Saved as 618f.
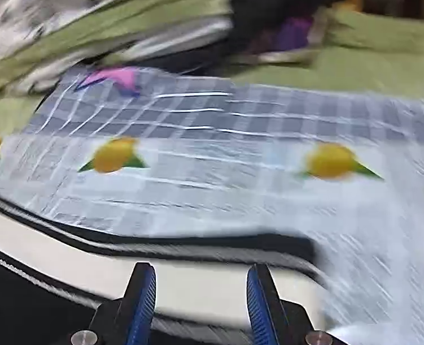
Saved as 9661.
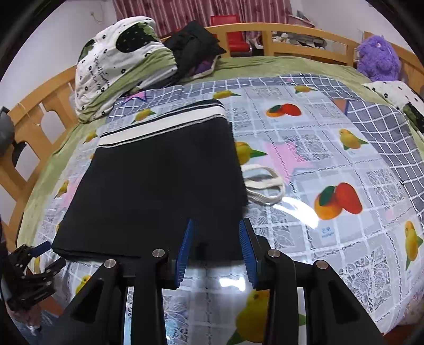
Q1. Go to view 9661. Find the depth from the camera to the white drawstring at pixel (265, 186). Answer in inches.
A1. The z-distance from the camera to the white drawstring at pixel (265, 186) is 8.3 inches.

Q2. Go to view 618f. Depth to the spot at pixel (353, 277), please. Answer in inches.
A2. The camera depth at the spot at pixel (353, 277) is 9.6 inches.

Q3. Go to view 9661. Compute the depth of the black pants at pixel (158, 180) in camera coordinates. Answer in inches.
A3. From the look of it, the black pants at pixel (158, 180) are 7.9 inches from the camera.

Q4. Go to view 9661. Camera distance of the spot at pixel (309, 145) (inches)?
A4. In camera coordinates, the spot at pixel (309, 145) has a depth of 9.8 inches.

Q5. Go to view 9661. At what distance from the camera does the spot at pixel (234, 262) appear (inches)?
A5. Along the camera's viewing axis, the spot at pixel (234, 262) is 6.3 inches out.

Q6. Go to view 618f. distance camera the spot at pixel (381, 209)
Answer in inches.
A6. From the lens, the spot at pixel (381, 209) is about 11.2 inches away.

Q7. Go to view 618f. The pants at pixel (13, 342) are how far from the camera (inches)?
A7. The pants at pixel (13, 342) sit 7.4 inches from the camera.

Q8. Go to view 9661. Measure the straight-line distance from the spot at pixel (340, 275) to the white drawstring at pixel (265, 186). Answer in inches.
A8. The spot at pixel (340, 275) and the white drawstring at pixel (265, 186) sit about 6.0 inches from each other.

